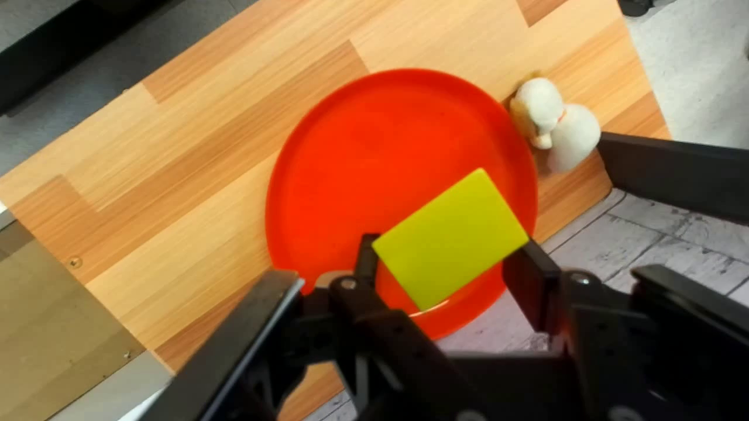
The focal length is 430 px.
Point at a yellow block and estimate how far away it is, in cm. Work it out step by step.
Pixel: (461, 233)
Endpoints: (396, 278), (506, 203)
Size in the image = √((506 − 396)² + (278 − 203)²) = 133 px
Physical size ≈ 4.6 cm
Distance = focal length × physical size / size in the image = 430 × 4.6 / 133 = 14.9 cm
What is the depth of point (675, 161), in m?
0.249
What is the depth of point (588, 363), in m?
0.085
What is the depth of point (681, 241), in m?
0.245
